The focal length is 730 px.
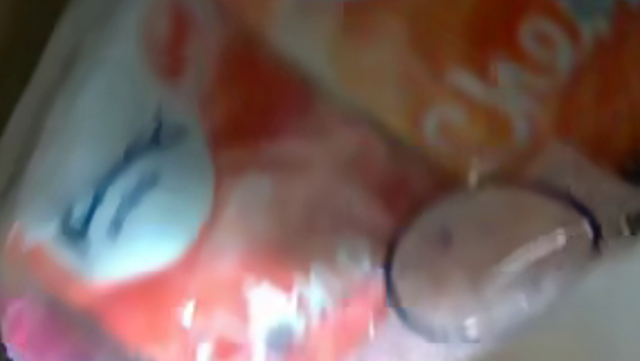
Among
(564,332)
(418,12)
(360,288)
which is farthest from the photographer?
(564,332)

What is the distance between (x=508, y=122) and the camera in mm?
81

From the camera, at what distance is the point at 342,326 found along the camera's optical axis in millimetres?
100

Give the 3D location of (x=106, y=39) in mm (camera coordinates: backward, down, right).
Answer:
(-87, -17, -25)

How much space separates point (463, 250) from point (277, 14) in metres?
0.037

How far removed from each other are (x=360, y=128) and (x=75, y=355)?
0.189 feet

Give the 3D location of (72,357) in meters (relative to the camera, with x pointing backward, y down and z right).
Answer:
(-0.111, 0.025, -0.036)

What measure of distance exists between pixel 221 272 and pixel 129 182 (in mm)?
17

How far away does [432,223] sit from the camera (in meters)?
0.089

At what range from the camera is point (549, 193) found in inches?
3.35

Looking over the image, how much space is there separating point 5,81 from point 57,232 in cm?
6.2

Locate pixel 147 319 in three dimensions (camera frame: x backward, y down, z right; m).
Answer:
(-0.104, 0.019, -0.024)

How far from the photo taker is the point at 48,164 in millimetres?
98

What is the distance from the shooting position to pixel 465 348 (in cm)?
10.3

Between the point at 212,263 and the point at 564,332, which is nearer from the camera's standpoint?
the point at 212,263

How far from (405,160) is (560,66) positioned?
0.020 metres

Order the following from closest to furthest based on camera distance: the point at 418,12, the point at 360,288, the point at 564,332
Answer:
the point at 418,12, the point at 360,288, the point at 564,332

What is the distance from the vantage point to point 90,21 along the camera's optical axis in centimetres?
9.0

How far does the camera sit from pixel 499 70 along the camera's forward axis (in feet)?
0.253

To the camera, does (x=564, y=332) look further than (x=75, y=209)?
Yes

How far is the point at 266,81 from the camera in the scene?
8.2 centimetres

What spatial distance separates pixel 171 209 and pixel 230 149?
12mm
